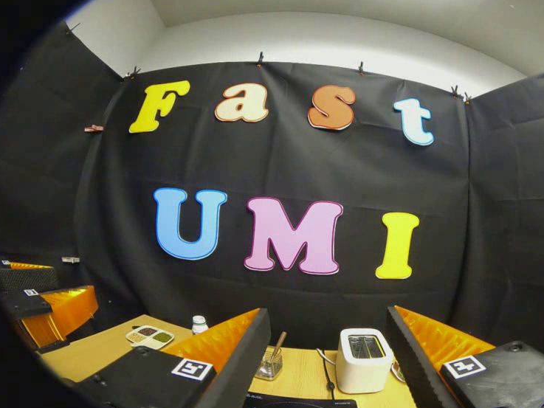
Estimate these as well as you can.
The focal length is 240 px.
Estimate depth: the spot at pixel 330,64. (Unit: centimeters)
126.0cm
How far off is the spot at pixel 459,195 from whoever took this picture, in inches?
35.3in
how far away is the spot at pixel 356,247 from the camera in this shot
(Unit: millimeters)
911mm
